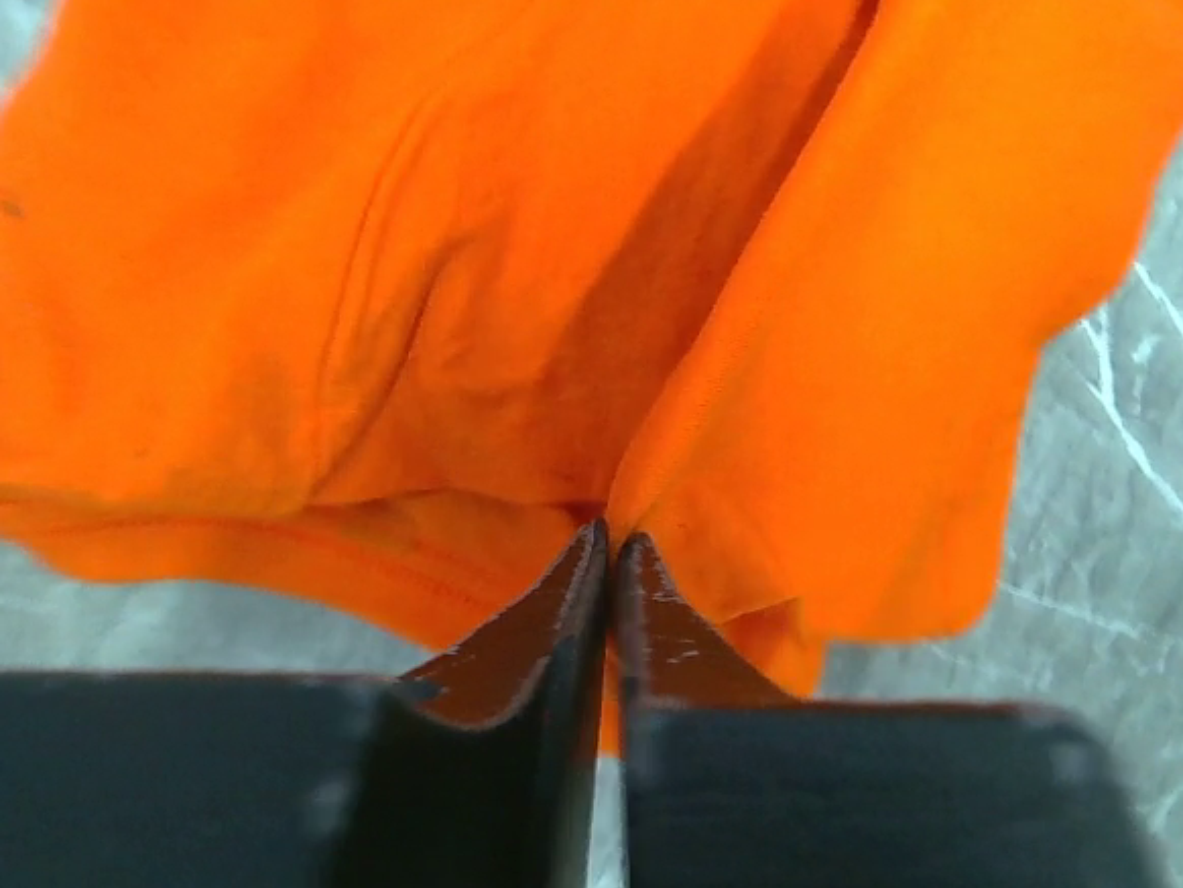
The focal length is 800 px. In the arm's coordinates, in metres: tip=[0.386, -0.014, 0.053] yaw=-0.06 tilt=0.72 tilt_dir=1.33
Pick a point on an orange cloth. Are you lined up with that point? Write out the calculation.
Orange cloth: pixel (409, 267)
Going straight down, the gripper lands at: (600, 507)
Offset right in the picture ≈ -0.038 m
Offset up in the picture ≈ 0.053 m
Picture right, in the arm's axes = (cos(yaw), sin(yaw)) = (cos(-0.06), sin(-0.06)) = (0.998, -0.060)
Picture up, in the arm's axes = (-sin(yaw), cos(yaw)) = (0.060, 0.998)
Move = offset right · picture right + offset up · picture up = -0.038 · (0.998, -0.060) + 0.053 · (0.060, 0.998) = (-0.035, 0.055) m
Goal = tip + move = (0.386, -0.014) + (-0.035, 0.055) = (0.351, 0.041) m
Length of the move = √((-0.035)² + 0.055²) = 0.065 m
Lined up (within 0.02 m)? 0.065 ≥ 0.02, so no
